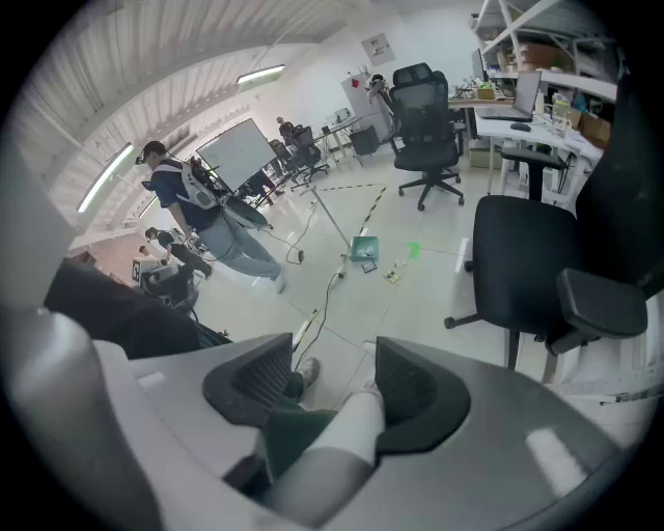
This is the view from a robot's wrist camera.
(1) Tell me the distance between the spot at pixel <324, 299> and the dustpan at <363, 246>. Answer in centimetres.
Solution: 55.4 centimetres
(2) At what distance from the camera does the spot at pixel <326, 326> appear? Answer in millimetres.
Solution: 1063 millimetres
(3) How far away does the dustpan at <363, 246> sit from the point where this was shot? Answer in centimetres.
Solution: 132.1 centimetres
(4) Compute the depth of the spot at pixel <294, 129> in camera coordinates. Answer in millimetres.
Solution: 2551 millimetres
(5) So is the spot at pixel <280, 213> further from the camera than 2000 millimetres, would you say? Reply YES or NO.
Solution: YES
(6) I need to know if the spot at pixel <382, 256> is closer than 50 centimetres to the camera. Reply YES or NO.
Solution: NO
